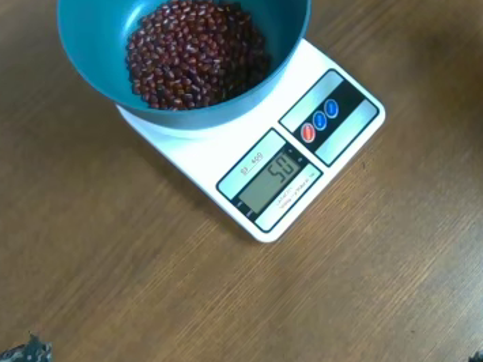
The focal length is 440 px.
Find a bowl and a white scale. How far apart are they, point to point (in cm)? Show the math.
Bowl: pixel (106, 0), depth ≈ 33.2 cm
White scale: pixel (267, 159), depth ≈ 35.0 cm
Difference across the image ≈ 16.9 cm
Depth difference = 35.0 - 33.2 = 1.8 cm
Distance = √(difference across the image² + depth difference²) = √(16.9² + 1.8²) = 17.0 cm
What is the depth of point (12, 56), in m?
0.402
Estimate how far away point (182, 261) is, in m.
0.351
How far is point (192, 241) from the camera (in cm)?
35.5
